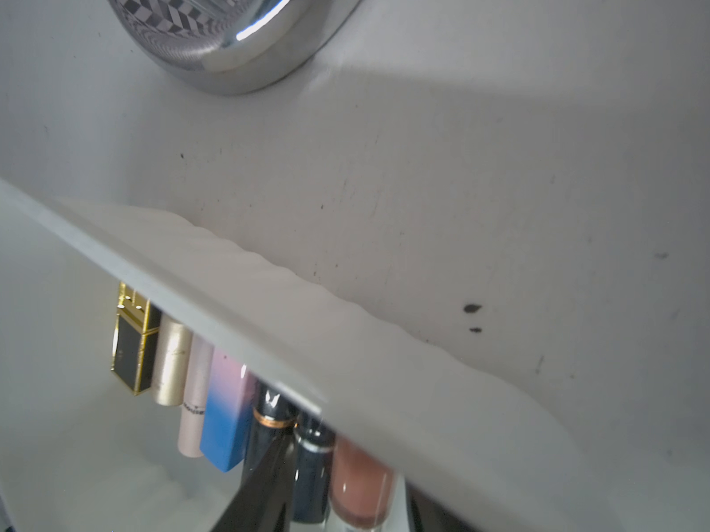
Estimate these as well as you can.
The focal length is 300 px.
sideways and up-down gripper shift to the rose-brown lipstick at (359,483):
Right: 0.9 cm, then down: 1.4 cm
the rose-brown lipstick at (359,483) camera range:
10.0 cm
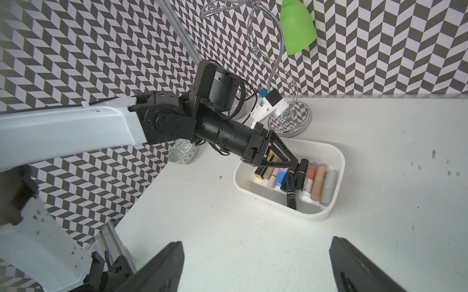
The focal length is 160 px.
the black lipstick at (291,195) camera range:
37.5 cm
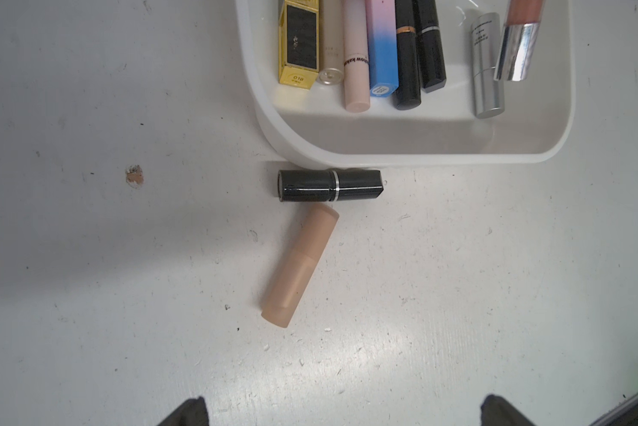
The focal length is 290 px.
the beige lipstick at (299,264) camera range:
20.8 cm
